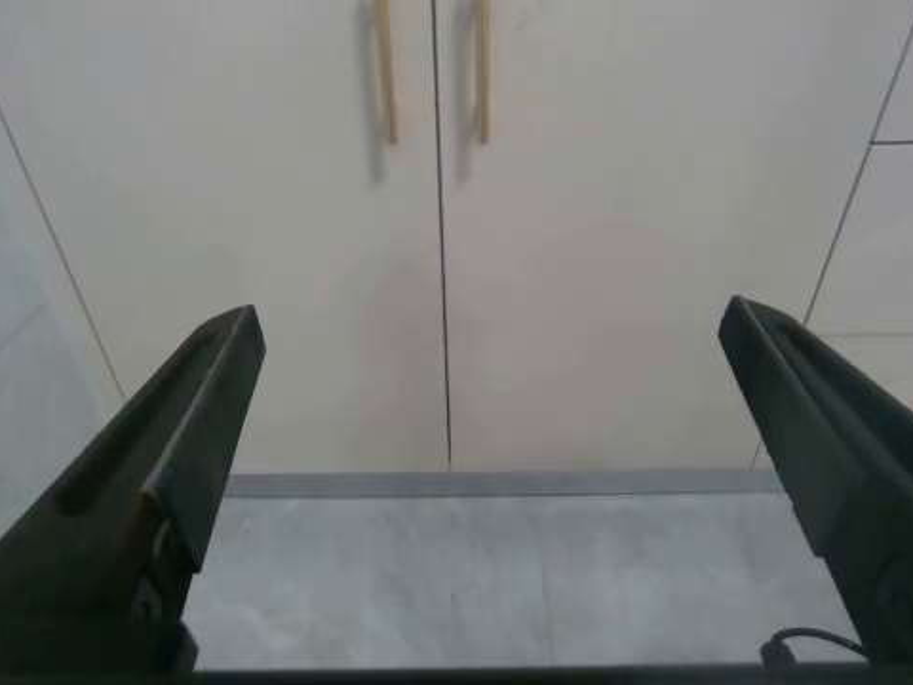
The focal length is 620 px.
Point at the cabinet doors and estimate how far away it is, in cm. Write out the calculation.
Pixel: (605, 248)
Endpoints: (447, 234), (832, 234)
Apparent span = 832 - 447 = 385 px
True span ~ 39.8 cm
Depth = focal length * true span / apparent span = 620 * 39.8 / 385 = 64.1 cm
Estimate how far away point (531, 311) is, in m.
0.69
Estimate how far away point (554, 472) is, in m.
0.87
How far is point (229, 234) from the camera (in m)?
0.63
